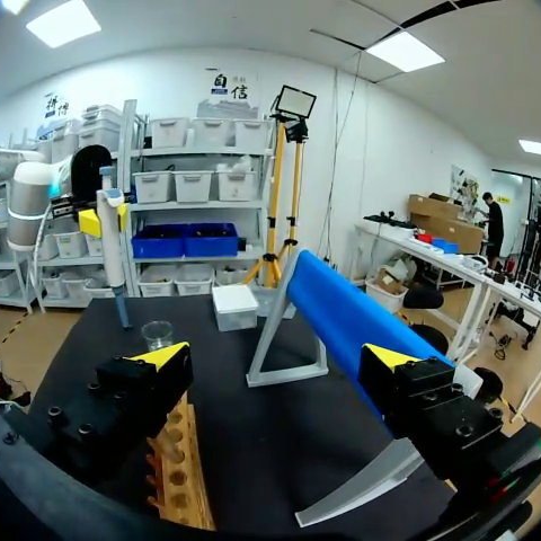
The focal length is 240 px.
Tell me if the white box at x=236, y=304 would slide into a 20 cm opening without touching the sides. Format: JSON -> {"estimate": true}
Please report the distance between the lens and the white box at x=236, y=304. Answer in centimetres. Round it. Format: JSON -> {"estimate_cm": 58}
